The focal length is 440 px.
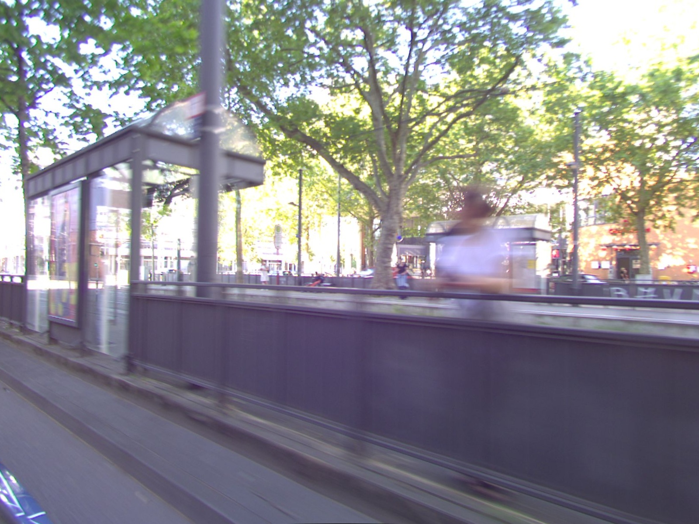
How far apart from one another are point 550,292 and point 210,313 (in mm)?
12119

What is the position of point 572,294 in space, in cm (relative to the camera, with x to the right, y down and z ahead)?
(90, 13, 177)

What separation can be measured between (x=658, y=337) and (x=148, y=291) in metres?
9.60

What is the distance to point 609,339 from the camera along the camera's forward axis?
8377mm

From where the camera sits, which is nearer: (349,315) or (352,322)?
(352,322)

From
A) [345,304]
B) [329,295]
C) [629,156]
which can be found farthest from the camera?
[629,156]

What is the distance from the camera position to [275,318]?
12.0m

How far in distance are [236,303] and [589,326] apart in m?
12.7

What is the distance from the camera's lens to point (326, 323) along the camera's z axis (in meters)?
10.8

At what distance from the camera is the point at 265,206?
42.7 metres

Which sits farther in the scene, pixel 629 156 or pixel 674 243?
pixel 674 243

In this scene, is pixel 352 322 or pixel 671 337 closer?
pixel 671 337

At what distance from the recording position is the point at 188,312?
13761 millimetres

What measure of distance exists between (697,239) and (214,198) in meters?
54.9

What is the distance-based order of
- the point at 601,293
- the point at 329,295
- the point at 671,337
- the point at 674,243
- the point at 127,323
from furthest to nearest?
the point at 674,243 → the point at 329,295 → the point at 671,337 → the point at 127,323 → the point at 601,293

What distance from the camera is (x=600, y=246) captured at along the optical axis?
159 ft

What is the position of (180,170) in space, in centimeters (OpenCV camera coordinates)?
(-254, -134, 653)

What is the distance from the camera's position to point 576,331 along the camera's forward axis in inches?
302

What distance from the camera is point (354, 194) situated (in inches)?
1594

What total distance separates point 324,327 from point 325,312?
3.56 m

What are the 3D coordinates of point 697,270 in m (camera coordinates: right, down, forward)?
(35.19, 0.78, 44.45)

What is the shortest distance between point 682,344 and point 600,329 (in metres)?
1.88

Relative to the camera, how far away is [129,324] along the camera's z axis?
27.1 feet
